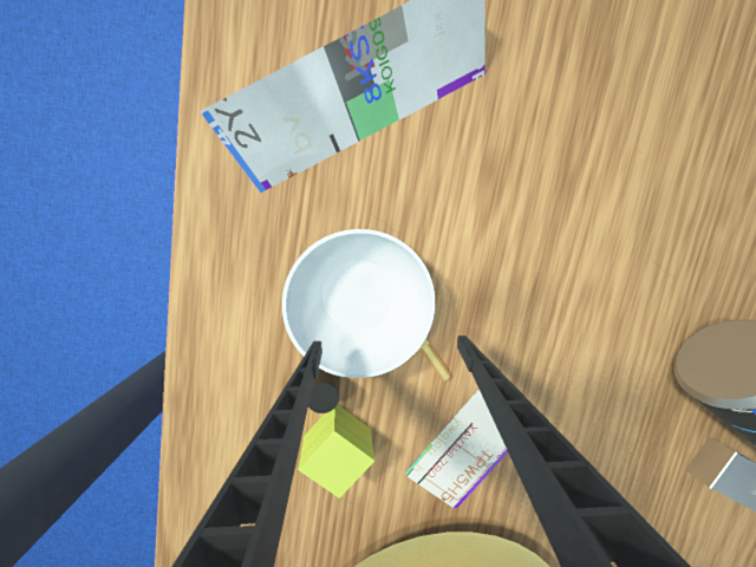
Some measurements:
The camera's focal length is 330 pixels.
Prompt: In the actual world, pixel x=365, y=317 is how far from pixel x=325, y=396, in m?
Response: ~0.055 m

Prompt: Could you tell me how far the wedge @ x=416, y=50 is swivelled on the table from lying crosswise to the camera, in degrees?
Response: ~27 deg

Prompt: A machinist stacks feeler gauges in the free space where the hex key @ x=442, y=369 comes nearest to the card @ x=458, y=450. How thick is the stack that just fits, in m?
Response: ~0.027 m

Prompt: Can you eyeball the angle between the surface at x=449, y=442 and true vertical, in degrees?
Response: ~90 deg

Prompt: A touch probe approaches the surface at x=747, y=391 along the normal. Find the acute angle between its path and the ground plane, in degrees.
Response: ~1 deg

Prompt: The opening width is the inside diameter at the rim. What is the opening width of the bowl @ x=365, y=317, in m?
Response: ~0.083 m

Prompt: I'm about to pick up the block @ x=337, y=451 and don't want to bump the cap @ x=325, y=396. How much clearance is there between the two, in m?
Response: ~0.008 m

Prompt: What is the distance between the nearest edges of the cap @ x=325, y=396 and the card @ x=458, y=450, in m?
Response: ~0.083 m

